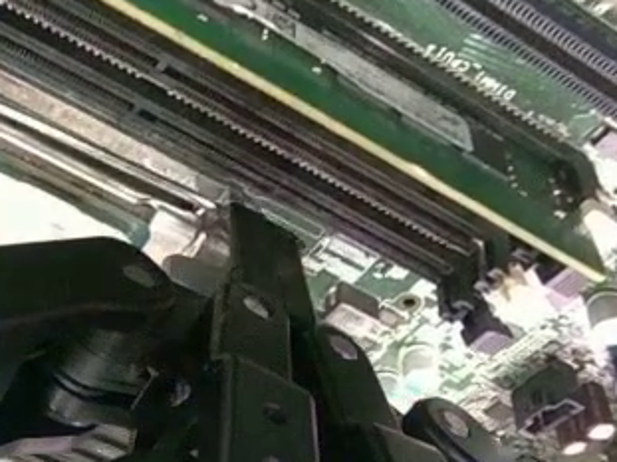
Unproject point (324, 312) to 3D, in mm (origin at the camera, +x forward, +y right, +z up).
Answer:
(178, 3, -18)

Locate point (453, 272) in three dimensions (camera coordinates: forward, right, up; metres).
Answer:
(0.166, 0.029, -0.009)

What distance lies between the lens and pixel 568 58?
13.1 centimetres

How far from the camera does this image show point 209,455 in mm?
83

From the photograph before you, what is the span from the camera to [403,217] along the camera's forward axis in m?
0.160

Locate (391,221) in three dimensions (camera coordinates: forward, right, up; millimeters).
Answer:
(163, 16, 2)

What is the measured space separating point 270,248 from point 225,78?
3.2 centimetres

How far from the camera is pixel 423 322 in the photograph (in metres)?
0.184

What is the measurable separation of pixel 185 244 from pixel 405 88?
0.184 ft

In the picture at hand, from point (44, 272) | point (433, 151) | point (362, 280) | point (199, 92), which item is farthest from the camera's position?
point (362, 280)

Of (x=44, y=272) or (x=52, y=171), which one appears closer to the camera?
(x=44, y=272)

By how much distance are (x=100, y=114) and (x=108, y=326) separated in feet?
0.180

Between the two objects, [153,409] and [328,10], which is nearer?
[153,409]

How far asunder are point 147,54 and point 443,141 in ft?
0.175

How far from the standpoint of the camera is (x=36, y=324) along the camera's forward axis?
9.3 cm

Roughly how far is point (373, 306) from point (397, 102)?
6.3cm

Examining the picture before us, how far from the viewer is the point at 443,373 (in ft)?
0.654

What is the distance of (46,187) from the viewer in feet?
0.504

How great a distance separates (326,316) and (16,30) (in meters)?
0.087

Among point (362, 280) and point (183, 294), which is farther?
point (362, 280)

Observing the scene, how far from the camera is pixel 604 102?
0.136 meters

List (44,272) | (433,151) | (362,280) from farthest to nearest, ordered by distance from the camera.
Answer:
1. (362,280)
2. (433,151)
3. (44,272)

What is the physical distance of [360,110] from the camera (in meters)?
0.120
